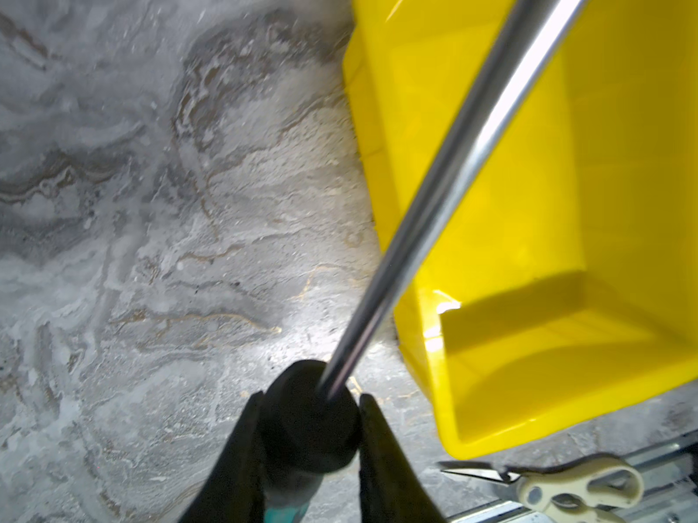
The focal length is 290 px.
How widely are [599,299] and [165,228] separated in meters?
0.33

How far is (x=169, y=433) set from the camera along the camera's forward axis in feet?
0.69

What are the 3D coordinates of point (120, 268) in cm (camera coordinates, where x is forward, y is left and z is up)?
(18.4, 15.6, -0.4)

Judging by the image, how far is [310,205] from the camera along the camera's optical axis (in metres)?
0.20

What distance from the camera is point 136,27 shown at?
164 millimetres

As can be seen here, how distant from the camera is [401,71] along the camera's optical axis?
199 mm

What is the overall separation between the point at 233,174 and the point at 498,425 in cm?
21.7

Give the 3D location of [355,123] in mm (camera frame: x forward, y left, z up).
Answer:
(197, -3, 87)

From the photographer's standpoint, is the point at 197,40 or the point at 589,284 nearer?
the point at 197,40

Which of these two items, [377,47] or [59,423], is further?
[59,423]

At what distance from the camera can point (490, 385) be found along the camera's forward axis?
0.21 m

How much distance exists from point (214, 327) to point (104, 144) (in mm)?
133

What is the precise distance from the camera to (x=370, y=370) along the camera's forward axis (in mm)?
235

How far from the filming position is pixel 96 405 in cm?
19.5

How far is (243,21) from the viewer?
17.7 cm

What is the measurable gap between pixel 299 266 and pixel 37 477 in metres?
0.24

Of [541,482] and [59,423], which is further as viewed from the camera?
[541,482]
